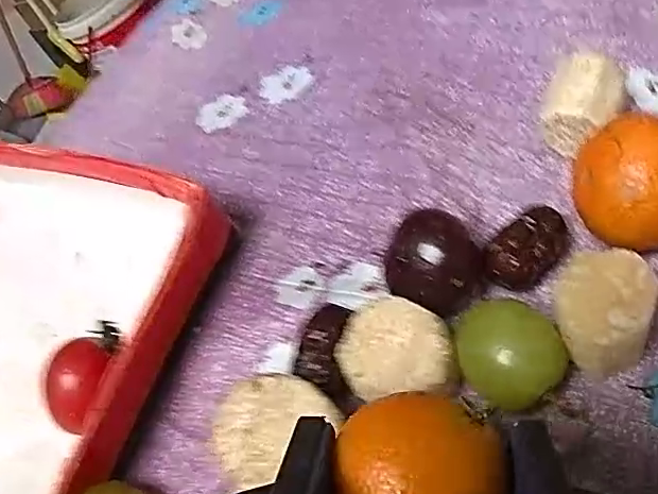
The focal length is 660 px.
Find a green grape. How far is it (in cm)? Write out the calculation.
Position in the image: (514, 360)
Endpoints: (466, 310), (547, 391)
Apparent size = √((547 - 466)² + (391 - 310)²) = 115 px
Physical size ≈ 2.8 cm
Distance from the camera = focal length · physical size / apparent size = 660 · 2.8 / 115 = 16.1 cm
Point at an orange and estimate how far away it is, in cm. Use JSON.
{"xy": [638, 183], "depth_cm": 15.8}
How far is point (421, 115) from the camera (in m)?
0.234
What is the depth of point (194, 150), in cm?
27.1
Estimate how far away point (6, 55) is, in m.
2.431
